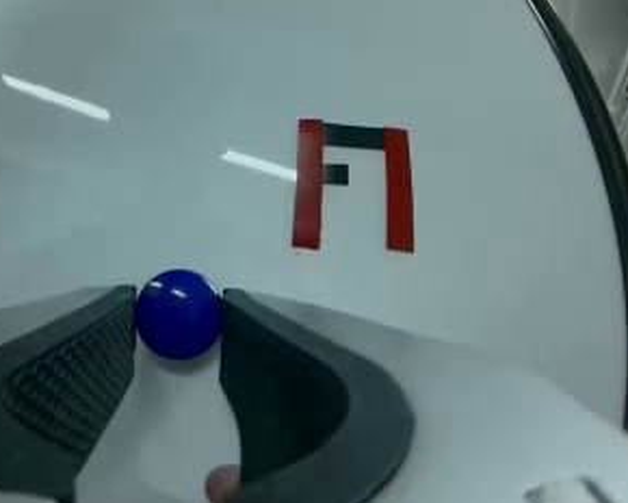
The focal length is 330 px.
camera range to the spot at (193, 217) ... 12.7 cm
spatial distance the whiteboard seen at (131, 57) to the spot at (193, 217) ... 10.7 cm
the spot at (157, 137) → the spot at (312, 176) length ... 7.3 cm
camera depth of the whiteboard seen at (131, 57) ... 14.0 cm
